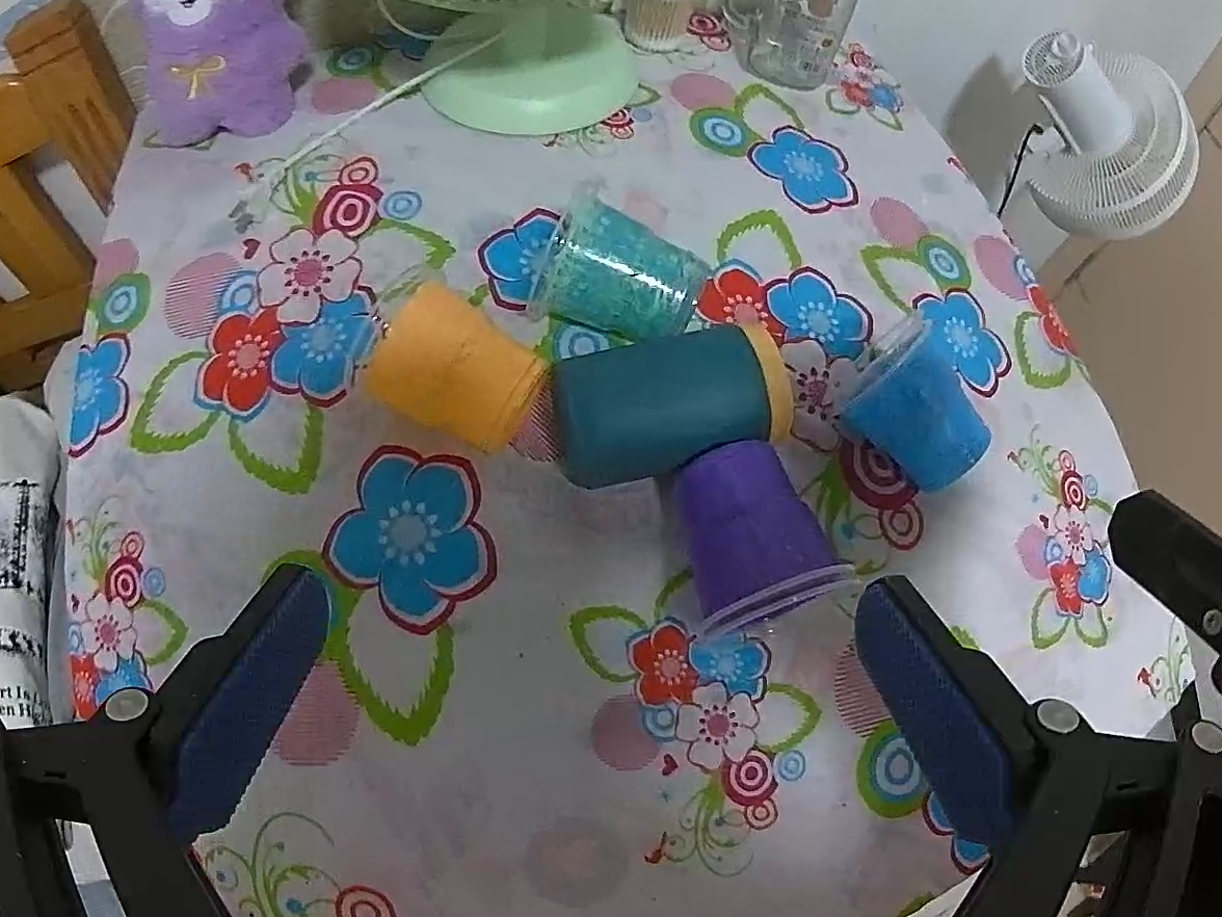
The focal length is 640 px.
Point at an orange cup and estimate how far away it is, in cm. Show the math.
Pixel: (450, 380)
Edges: (424, 427), (492, 320)
Size in pixels = √((492 − 424)² + (427 − 320)²) = 127 px
True size ≈ 6.0 cm
Depth = focal length × true size / size in pixels = 640 × 6.0 / 127 = 30.2 cm
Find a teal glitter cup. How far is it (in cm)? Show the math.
Pixel: (622, 276)
Edges: (592, 328), (651, 229)
Size in pixels = √((651 − 592)² + (328 − 229)²) = 115 px
True size ≈ 6.1 cm
Depth = focal length × true size / size in pixels = 640 × 6.1 / 115 = 33.9 cm
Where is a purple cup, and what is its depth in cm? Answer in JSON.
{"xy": [752, 530], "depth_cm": 25.4}
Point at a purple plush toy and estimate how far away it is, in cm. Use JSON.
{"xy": [211, 5], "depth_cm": 32.8}
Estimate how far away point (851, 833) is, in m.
0.245
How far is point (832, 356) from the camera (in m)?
0.371
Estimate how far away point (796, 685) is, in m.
0.282
